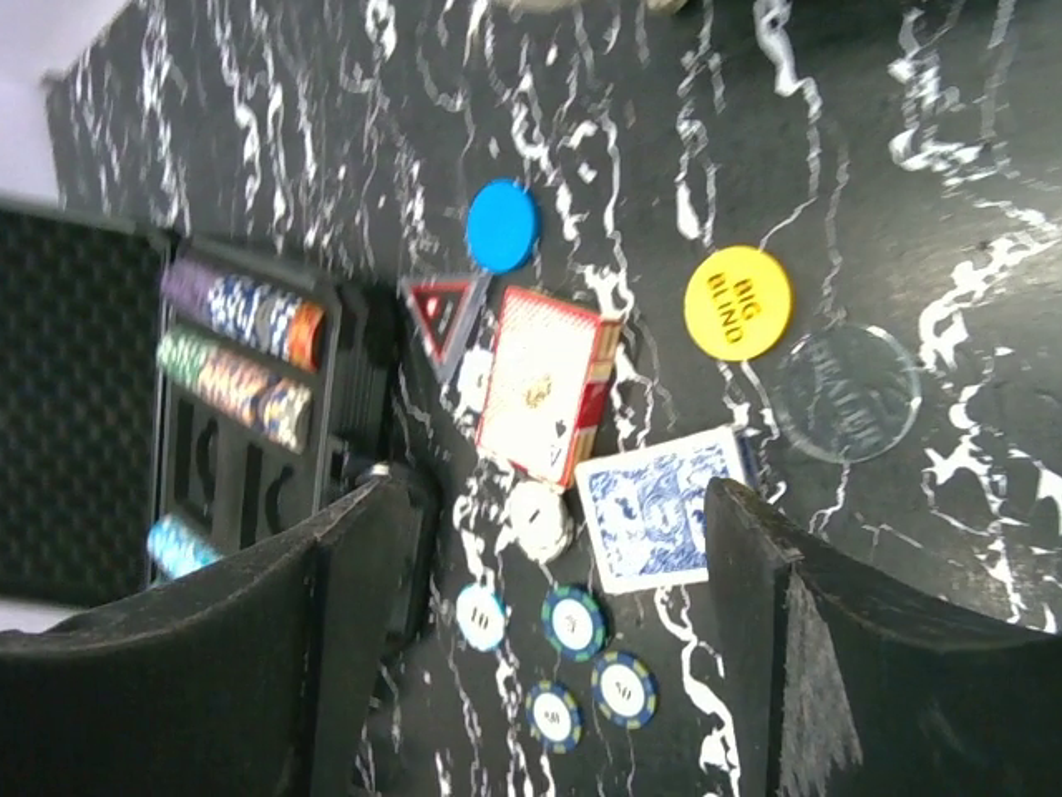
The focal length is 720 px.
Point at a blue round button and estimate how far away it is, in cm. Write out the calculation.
Position in the image: (501, 228)
Edges: (502, 180), (502, 273)
Size in the image = 273 - 180 = 93 px
Real size ≈ 5.1 cm
Depth = focal length * real size / size in the image = 720 * 5.1 / 93 = 39.5 cm
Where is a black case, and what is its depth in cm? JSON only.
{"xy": [42, 430], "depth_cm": 58.3}
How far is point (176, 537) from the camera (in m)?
0.55
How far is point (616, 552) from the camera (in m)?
0.36
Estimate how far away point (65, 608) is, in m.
0.60
